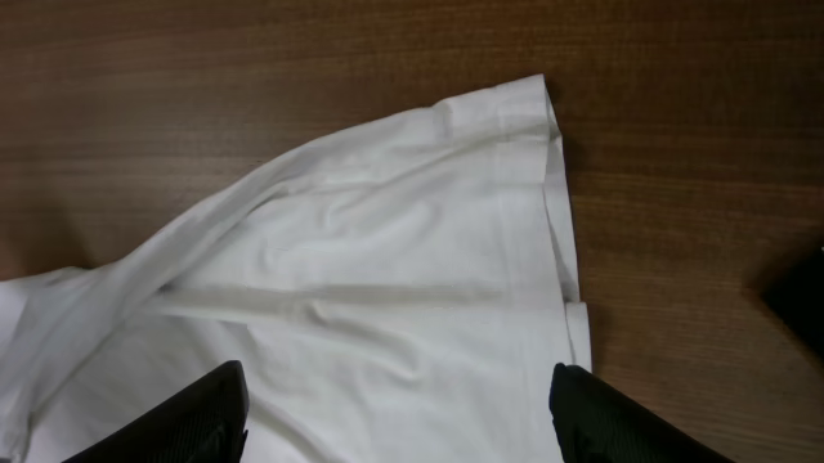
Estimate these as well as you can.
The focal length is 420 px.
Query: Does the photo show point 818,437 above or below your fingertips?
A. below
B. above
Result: A.
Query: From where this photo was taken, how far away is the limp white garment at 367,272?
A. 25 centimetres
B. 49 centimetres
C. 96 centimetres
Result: A.
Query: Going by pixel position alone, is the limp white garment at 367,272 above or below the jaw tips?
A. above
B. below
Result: A.
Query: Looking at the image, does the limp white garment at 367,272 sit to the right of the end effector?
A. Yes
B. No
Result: B.
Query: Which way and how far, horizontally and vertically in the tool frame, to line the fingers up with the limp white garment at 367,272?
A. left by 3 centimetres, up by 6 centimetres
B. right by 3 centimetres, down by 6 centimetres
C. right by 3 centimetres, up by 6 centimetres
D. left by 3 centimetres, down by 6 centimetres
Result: D.
